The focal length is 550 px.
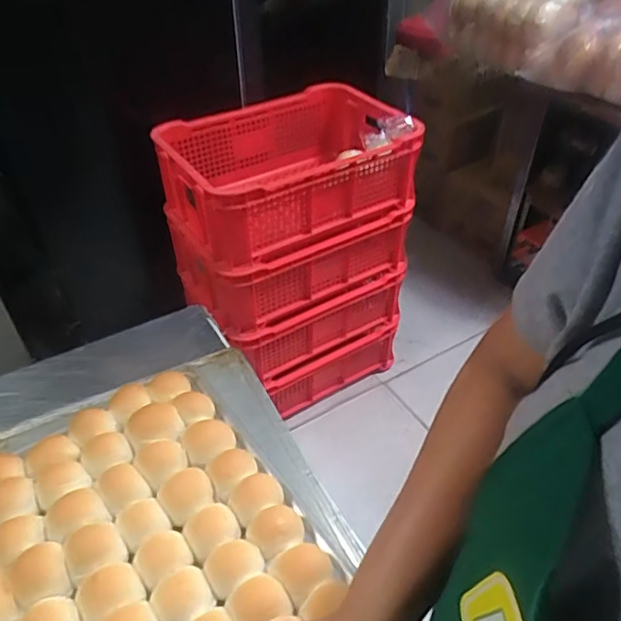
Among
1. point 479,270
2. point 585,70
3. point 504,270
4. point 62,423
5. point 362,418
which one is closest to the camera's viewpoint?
point 62,423

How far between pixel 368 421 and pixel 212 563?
1.021 m

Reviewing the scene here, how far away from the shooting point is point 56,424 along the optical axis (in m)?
0.608

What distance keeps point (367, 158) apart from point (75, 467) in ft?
2.654

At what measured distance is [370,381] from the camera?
152.8 cm

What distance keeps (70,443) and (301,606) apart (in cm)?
28.1

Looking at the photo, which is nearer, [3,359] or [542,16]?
[542,16]

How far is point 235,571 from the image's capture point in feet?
1.548

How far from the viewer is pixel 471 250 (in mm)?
2043

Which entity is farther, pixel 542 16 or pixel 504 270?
pixel 504 270

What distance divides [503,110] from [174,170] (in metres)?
1.235

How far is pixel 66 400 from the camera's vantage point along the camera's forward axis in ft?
2.062

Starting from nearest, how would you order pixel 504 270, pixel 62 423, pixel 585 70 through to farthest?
1. pixel 62 423
2. pixel 585 70
3. pixel 504 270

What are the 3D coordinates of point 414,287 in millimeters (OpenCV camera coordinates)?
(375, -81, 1990)

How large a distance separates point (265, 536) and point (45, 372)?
1.154ft

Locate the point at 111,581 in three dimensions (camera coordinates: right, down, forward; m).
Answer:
(-0.165, 0.225, 0.459)

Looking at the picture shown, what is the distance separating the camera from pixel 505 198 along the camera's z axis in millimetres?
2046

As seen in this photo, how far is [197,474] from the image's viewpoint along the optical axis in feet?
1.759

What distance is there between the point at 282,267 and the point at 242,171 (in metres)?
0.310

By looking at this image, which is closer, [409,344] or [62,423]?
[62,423]

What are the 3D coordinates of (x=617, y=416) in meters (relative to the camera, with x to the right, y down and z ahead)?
(0.124, 0.043, 0.223)

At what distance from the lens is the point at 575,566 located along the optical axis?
22.3 centimetres

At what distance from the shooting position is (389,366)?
1555 mm
